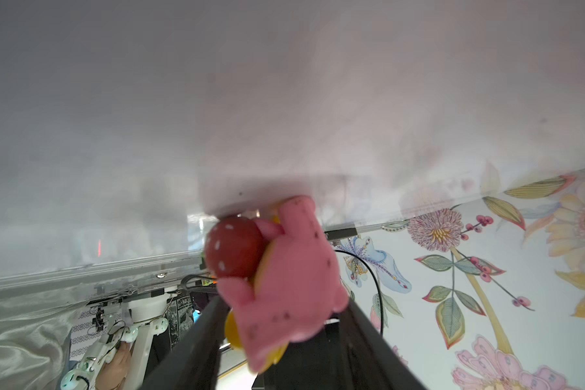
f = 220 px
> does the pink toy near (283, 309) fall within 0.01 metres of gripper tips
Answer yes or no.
No.
